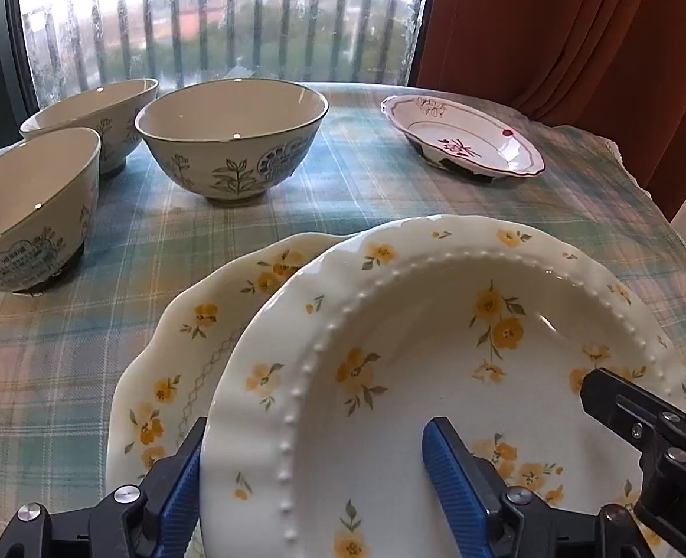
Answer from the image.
depth at the small red-rimmed dish at pixel (465, 142) - 37.0 cm
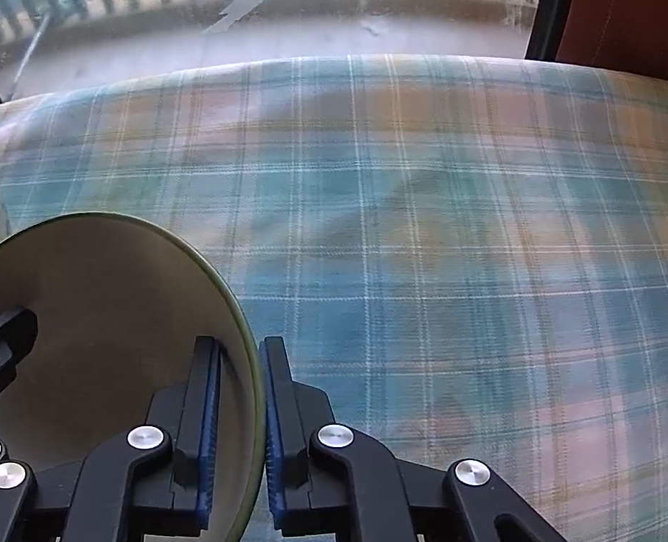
depth at the plaid cloth at pixel (492, 251) - 20.1 cm
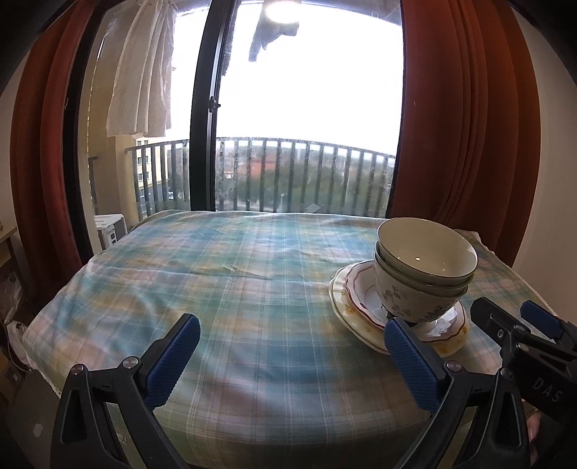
depth at the checked tablecloth at pixel (224, 289) - 31.7 cm
